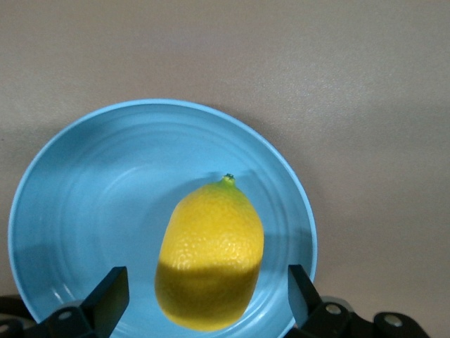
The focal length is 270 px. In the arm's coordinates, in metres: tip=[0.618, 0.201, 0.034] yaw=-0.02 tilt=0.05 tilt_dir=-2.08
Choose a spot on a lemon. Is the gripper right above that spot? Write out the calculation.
Lemon: at (213, 243)
Spot straight below the gripper: (208, 269)
Offset right in the picture: about 0.004 m
Offset up in the picture: about 0.026 m
Picture right, in the arm's axes = (cos(yaw), sin(yaw)) = (cos(-0.02), sin(-0.02)) = (1.000, -0.020)
Picture up, in the arm's axes = (-sin(yaw), cos(yaw)) = (0.020, 1.000)
Move = offset right * picture right + offset up * picture up = 0.004 * (1.000, -0.020) + 0.026 * (0.020, 1.000) = (0.005, 0.026) m
Goal = tip + move = (0.618, 0.201) + (0.005, 0.026) = (0.623, 0.227) m
Distance to move = sqrt(0.005^2 + 0.026^2) = 0.026 m
Lined up (within 0.02 m)? 0.026 >= 0.02, so no
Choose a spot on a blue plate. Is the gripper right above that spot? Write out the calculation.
Blue plate: at (99, 193)
Spot straight below the gripper: (208, 269)
Offset right in the picture: about -0.078 m
Offset up in the picture: about 0.039 m
Picture right, in the arm's axes = (cos(yaw), sin(yaw)) = (cos(-0.02), sin(-0.02)) = (1.000, -0.020)
Picture up, in the arm's axes = (-sin(yaw), cos(yaw)) = (0.020, 1.000)
Move = offset right * picture right + offset up * picture up = -0.078 * (1.000, -0.020) + 0.039 * (0.020, 1.000) = (-0.077, 0.041) m
Goal = tip + move = (0.618, 0.201) + (-0.077, 0.041) = (0.541, 0.242) m
Distance to move = sqrt((-0.077)^2 + 0.041^2) = 0.087 m
Lined up (within 0.02 m)? 0.087 >= 0.02, so no
